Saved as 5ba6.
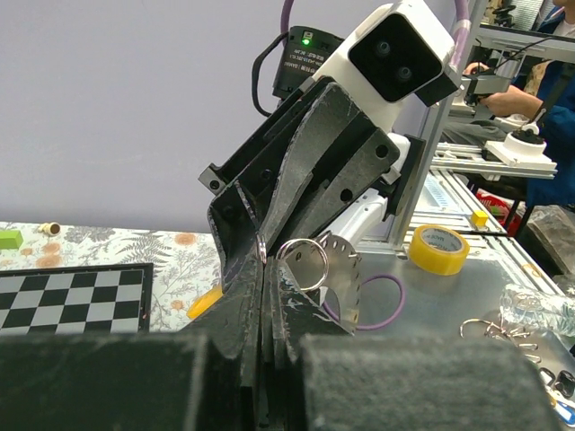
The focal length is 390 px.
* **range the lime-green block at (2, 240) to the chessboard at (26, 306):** 19.5cm
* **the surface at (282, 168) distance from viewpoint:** 18.5cm
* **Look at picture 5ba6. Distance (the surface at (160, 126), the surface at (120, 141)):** 8.0cm
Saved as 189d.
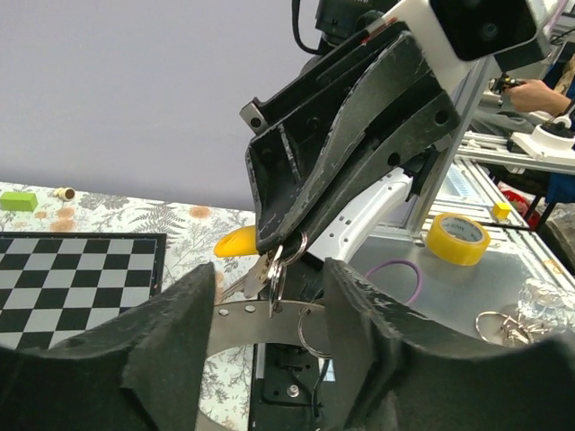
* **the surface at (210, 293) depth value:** 13.6cm
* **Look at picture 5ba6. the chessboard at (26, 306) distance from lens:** 53.8cm
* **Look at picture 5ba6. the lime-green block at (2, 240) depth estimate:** 65.8cm
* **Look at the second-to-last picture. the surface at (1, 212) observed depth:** 73.8cm
